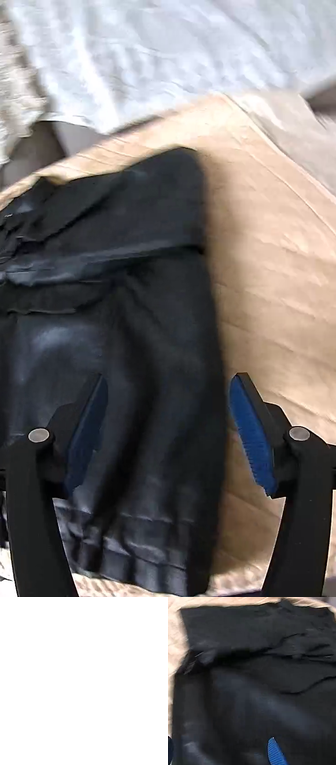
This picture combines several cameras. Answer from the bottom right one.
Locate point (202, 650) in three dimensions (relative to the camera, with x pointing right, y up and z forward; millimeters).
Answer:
(-61, 39, 213)

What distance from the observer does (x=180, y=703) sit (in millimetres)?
153

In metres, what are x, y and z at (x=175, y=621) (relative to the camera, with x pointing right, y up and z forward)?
(-0.142, 0.117, 0.304)

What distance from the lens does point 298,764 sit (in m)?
0.09

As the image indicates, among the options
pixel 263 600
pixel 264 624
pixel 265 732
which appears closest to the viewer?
pixel 265 732

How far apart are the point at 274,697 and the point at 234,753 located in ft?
0.27

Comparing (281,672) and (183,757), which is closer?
(183,757)

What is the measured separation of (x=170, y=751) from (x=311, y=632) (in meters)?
0.35

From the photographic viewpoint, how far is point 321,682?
0.24m

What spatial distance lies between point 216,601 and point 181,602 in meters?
0.09

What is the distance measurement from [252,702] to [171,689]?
92mm

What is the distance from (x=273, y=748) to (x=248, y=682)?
0.352 feet

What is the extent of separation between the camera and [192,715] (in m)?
0.14

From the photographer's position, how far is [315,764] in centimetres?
14.1

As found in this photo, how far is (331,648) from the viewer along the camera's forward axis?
0.33 meters

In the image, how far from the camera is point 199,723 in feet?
0.46

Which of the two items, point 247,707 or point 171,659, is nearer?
point 247,707

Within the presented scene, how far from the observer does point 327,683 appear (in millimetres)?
241

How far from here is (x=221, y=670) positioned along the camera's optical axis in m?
0.21

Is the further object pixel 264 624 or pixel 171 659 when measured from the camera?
pixel 264 624

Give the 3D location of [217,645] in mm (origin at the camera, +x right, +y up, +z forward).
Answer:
(-45, 48, 232)

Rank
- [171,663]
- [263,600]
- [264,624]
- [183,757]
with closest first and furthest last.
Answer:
1. [183,757]
2. [171,663]
3. [264,624]
4. [263,600]

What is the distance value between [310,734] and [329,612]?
455 millimetres
